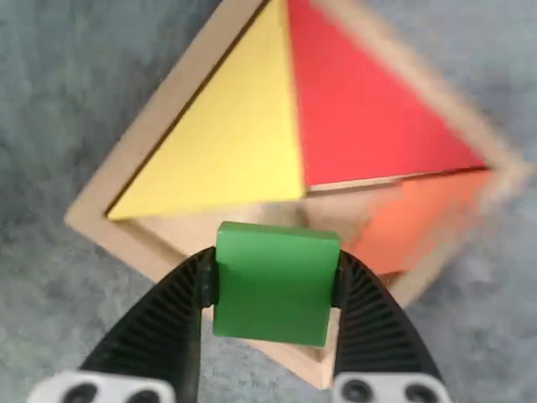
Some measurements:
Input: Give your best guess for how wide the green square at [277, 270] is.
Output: Approximately 3.5 cm
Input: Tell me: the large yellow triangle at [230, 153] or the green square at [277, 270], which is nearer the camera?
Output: The green square
